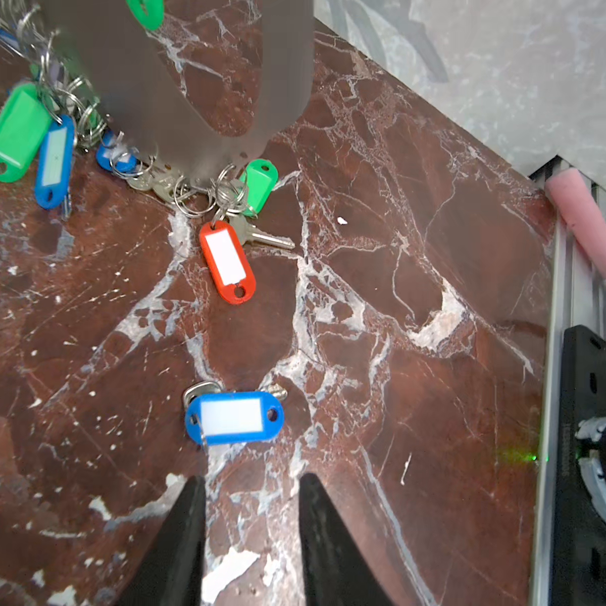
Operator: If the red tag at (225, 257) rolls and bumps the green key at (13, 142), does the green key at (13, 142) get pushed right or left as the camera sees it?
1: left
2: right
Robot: 1
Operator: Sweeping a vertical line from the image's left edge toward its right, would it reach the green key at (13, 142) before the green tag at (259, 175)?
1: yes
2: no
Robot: 1
